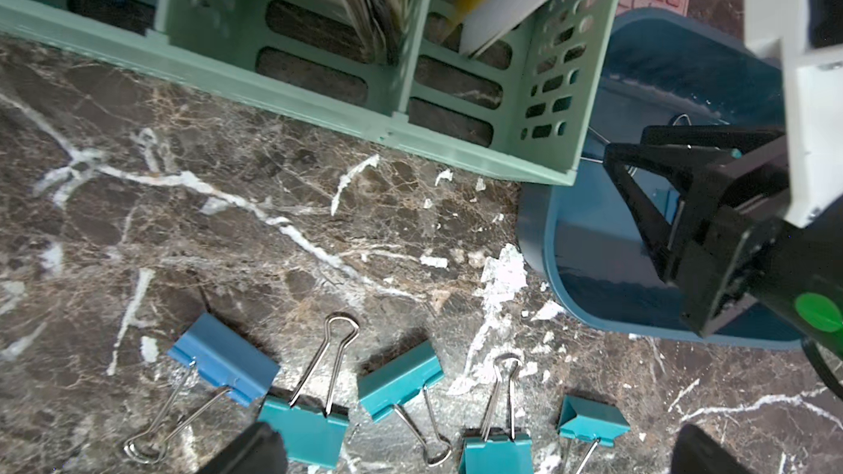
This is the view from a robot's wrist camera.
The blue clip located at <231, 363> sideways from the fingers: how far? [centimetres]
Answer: 12.7 left
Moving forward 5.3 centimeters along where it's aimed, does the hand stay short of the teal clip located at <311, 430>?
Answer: Yes.
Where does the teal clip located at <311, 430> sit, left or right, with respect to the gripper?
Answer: left
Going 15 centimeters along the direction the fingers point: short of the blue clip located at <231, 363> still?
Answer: No.
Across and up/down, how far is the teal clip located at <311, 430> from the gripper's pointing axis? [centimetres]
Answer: 9.4 left, 12.4 down
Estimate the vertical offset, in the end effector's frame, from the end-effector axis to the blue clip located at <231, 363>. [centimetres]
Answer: 7.2 down
